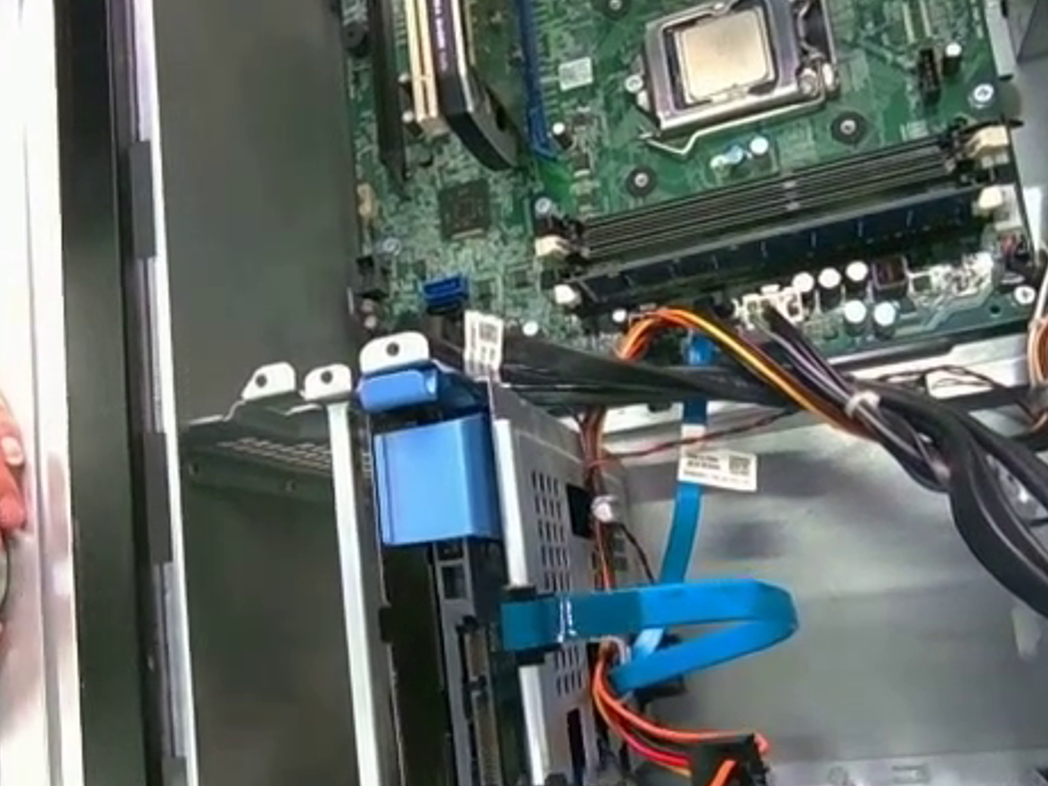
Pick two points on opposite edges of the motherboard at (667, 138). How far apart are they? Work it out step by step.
True size ~ 25.0 cm
Edge pixels: (356, 138), (1008, 138)
Size in the image = 1008 - 356 = 652 px
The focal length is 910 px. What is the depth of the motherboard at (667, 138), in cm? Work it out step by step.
Depth = focal length * true size / size in the image = 910 * 25.0 / 652 = 34.9 cm
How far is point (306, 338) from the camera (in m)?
0.322
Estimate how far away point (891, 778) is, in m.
0.306
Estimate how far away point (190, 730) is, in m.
0.208
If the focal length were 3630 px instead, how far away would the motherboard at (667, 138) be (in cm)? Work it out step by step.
Depth = focal length * true size / size in the image = 3630 * 25.0 / 652 = 139.2 cm
